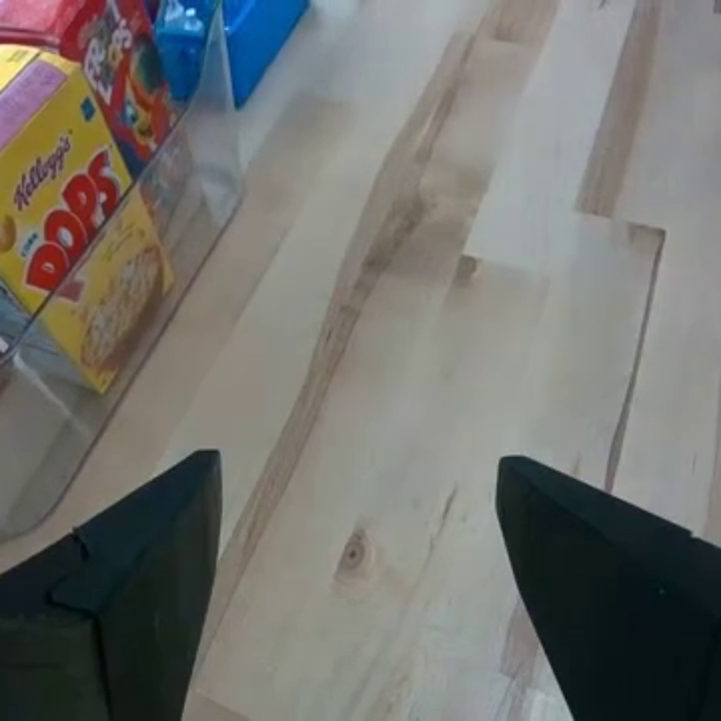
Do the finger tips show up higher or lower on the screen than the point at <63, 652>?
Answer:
The finger tips are higher in the image.
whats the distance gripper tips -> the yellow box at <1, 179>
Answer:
The gap is 0.165 meters.
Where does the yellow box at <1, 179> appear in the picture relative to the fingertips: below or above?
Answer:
The yellow box at <1, 179> appears above the fingertips in the picture.
